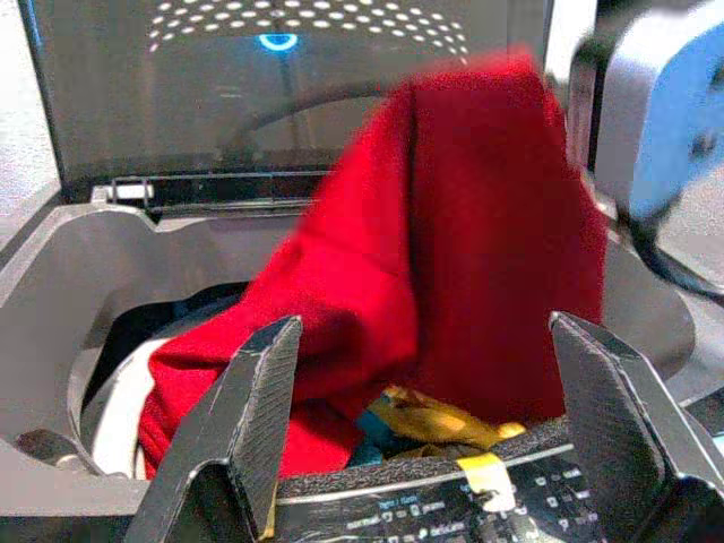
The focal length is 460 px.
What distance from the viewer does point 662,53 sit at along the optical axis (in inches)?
4.20

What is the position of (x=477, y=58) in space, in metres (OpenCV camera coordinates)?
(0.105, -0.197, 0.428)

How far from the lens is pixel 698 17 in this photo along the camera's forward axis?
0.344ft

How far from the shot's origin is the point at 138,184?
15.33 inches

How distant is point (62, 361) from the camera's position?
0.954 feet

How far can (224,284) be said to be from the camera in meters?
0.430

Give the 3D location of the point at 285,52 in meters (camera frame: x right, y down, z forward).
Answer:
(-0.067, -0.184, 0.391)

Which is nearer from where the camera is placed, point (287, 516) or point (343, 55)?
point (287, 516)

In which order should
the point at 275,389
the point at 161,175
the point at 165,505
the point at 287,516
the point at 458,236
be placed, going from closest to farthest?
the point at 165,505, the point at 275,389, the point at 287,516, the point at 458,236, the point at 161,175

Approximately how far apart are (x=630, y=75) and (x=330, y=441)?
25.9 cm

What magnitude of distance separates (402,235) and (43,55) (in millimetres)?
306

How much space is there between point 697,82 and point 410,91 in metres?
0.154

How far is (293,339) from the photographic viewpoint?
10.5 cm

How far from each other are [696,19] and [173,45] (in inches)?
14.50

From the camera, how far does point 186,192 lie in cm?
39.9

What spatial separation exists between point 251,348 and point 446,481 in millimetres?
112

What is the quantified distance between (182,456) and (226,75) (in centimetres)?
38.3

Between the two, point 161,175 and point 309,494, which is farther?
point 161,175

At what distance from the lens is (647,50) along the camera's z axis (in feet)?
0.358

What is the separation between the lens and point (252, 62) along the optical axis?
388 mm

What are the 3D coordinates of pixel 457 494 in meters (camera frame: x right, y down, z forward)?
(0.033, 0.081, 0.164)

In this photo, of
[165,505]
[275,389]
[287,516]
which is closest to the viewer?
[165,505]

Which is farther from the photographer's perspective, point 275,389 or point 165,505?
point 275,389
